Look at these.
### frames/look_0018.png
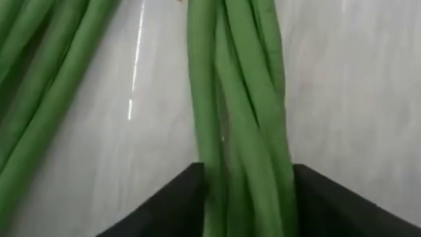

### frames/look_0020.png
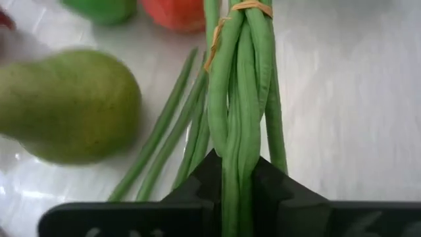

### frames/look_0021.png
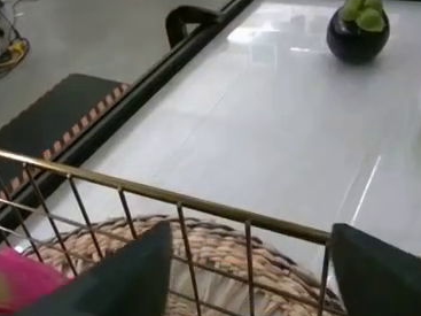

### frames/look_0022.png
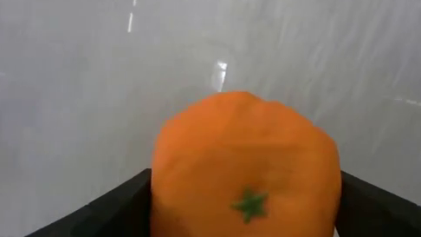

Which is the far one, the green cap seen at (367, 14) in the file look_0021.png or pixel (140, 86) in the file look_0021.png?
Pixel (140, 86) in the file look_0021.png
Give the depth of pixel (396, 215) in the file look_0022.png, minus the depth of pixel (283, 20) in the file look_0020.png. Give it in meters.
-0.134 m
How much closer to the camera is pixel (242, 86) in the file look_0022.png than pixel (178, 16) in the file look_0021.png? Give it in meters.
0.350 m
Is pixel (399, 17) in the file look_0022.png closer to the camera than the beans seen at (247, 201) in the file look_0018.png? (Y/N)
N
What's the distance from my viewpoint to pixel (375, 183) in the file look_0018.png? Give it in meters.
About 0.119 m
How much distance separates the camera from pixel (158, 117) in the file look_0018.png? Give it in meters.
About 0.120 m
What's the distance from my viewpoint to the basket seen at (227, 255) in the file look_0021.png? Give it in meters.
About 0.264 m
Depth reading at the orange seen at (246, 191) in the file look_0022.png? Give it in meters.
About 0.086 m
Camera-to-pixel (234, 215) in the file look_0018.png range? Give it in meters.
About 0.105 m
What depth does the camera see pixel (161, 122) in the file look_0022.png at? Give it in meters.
About 0.159 m
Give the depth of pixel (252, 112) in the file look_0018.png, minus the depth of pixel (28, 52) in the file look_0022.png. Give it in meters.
-0.042 m
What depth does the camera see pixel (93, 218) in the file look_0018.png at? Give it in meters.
About 0.116 m
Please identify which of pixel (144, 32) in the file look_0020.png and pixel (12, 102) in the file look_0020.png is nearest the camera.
Pixel (12, 102) in the file look_0020.png
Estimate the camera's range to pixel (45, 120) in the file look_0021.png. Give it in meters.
About 1.904 m
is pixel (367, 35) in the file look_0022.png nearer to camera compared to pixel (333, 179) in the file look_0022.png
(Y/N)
N
